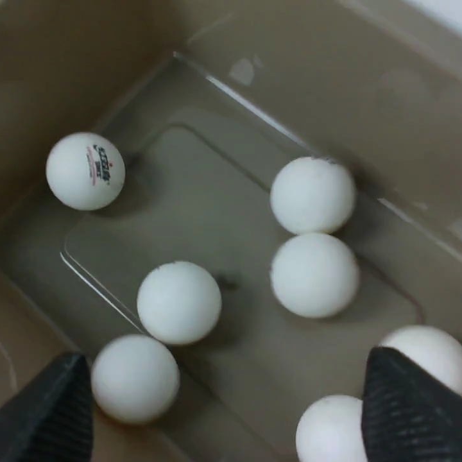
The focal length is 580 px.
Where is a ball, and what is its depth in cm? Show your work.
Location: (86, 164)
Opposite edges: (45, 171), (124, 171)
Size in the image = 124 − 45 = 79 px
Real size ≈ 3.9 cm
Depth = focal length × real size ÷ size in the image = 580 × 3.9 ÷ 79 = 28.6 cm
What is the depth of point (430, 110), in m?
0.236
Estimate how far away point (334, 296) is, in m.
0.260
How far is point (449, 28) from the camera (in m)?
0.220
